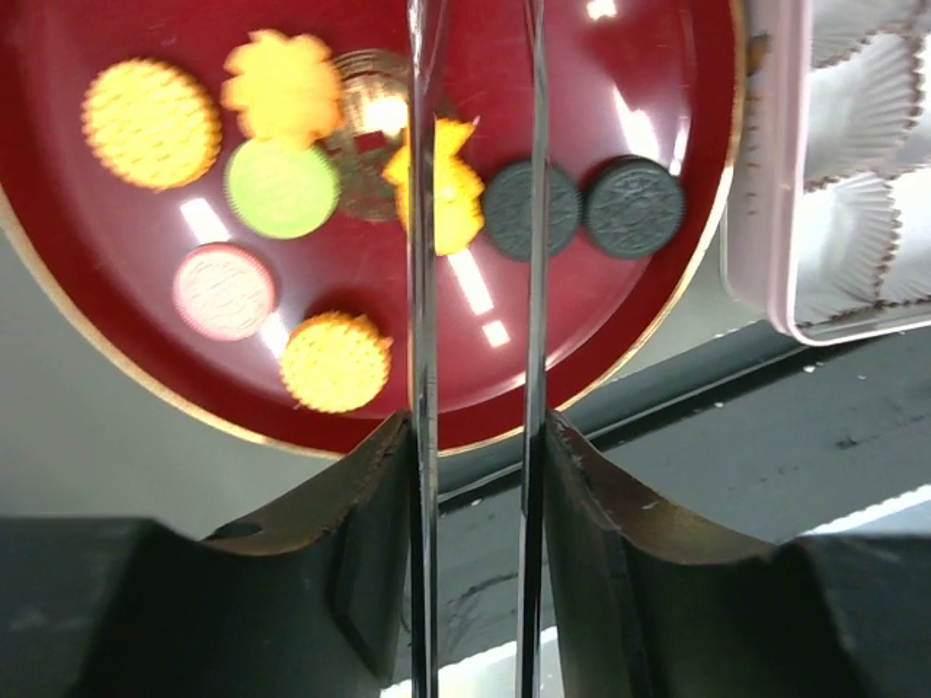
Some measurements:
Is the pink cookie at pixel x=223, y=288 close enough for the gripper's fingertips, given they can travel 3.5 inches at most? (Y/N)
N.

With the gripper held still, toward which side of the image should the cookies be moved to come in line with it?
right

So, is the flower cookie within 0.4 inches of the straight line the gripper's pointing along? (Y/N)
N.

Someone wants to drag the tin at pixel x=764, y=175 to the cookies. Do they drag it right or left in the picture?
left

